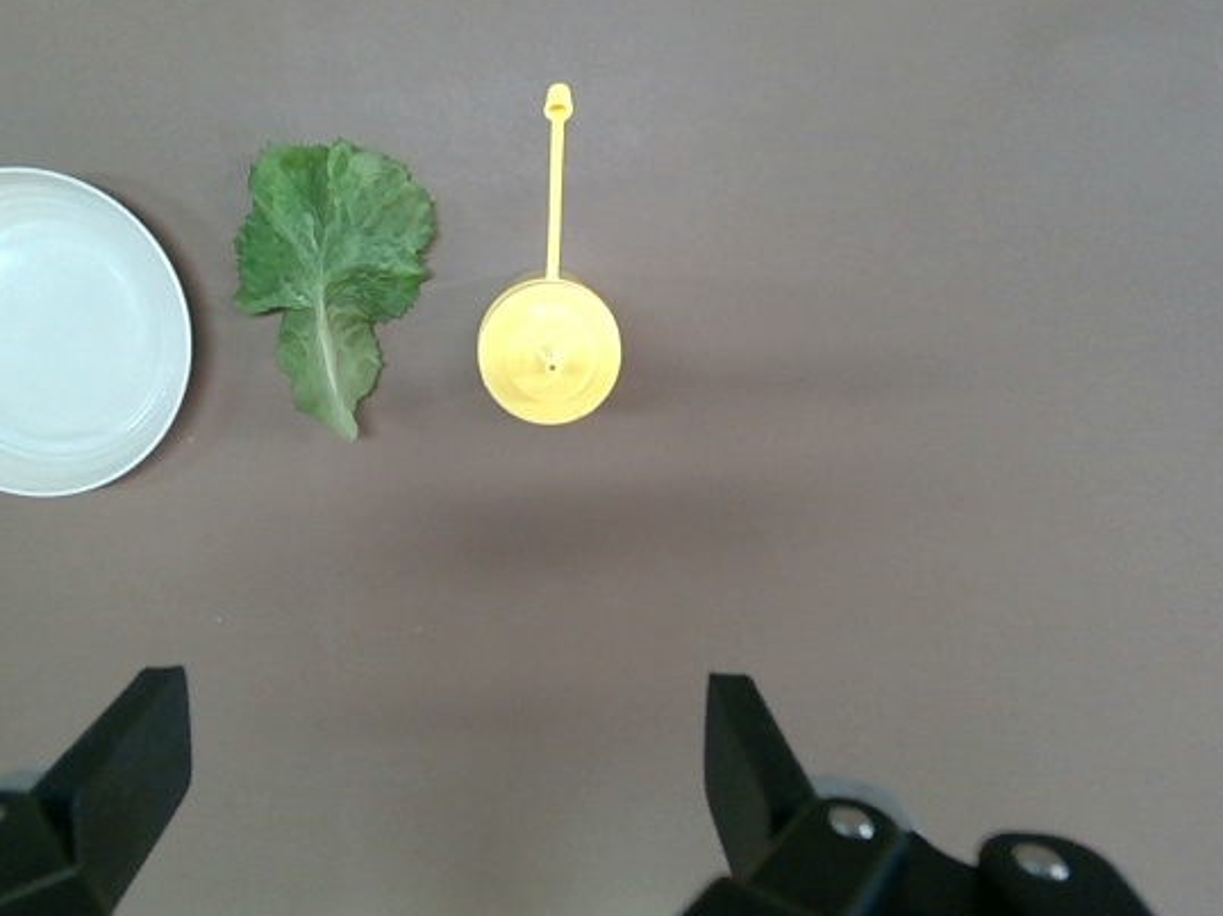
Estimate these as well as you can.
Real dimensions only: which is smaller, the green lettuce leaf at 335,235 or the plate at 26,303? the green lettuce leaf
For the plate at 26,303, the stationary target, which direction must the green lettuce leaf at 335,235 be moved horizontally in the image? left
